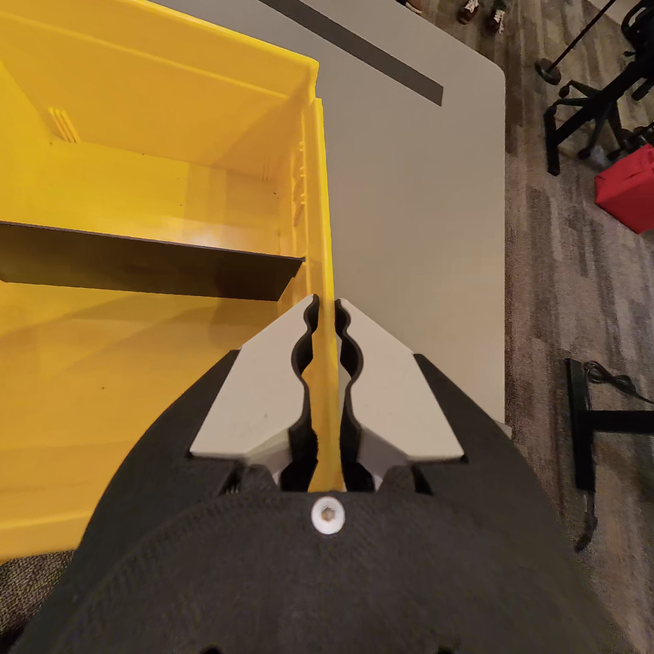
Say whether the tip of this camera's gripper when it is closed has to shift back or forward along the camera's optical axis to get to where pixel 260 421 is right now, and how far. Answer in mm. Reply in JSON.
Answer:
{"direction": "back", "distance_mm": 81}

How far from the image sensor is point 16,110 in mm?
186

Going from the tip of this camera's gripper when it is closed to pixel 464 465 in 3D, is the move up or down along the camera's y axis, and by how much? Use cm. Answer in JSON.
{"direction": "down", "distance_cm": 4.6}

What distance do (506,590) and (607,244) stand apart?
2.490m

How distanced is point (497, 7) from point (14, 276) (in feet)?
11.347

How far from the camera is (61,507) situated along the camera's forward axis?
0.432 ft

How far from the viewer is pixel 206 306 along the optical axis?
0.218m

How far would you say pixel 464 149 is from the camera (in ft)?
1.280

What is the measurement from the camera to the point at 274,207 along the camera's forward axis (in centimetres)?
26.6

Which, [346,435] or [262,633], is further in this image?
[346,435]

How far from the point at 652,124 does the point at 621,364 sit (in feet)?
6.958

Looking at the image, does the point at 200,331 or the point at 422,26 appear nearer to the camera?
the point at 200,331

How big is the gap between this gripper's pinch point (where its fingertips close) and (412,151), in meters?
0.314

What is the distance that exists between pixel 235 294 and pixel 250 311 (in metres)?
0.018

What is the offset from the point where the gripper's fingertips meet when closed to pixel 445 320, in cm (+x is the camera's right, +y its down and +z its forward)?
(12.6, 0.8, 14.0)

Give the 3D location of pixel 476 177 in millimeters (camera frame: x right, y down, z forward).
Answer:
(206, -206, 379)

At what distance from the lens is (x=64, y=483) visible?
0.540 feet

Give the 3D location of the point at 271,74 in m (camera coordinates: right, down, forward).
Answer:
(-0.039, -0.176, 0.192)

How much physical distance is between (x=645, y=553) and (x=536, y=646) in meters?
1.940

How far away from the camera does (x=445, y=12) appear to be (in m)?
1.960

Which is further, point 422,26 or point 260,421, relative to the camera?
point 422,26

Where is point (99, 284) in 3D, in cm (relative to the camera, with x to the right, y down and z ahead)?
(-16.0, -3.0, 19.3)

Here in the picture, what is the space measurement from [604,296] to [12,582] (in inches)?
101.47

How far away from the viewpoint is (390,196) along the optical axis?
0.321m

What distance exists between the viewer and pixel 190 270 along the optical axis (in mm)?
181

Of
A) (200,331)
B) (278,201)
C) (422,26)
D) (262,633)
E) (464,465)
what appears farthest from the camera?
(422,26)

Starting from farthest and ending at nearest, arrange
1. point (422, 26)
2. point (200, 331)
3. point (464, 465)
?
point (422, 26), point (200, 331), point (464, 465)
